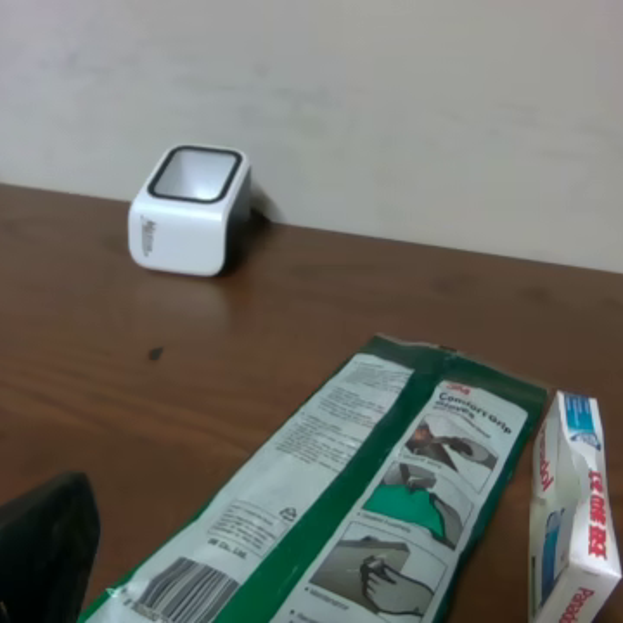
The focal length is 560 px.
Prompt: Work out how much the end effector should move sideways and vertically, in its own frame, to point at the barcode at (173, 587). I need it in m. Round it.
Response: left: 0.08, then down: 0.14

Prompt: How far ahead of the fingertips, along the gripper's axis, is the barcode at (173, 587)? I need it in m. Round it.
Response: 0.10

